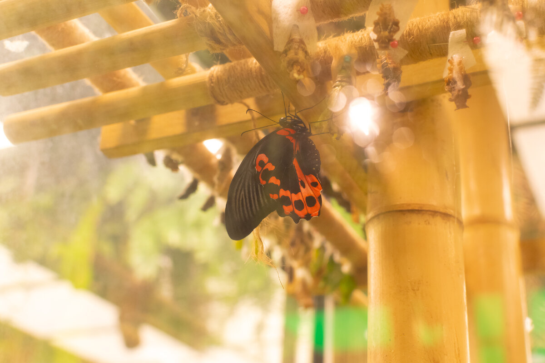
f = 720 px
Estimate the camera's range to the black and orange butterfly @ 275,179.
416 mm.
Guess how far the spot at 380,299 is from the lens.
476 mm.
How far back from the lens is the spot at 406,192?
492 mm.
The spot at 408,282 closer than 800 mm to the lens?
Yes.
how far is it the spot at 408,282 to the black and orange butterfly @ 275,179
120 mm.
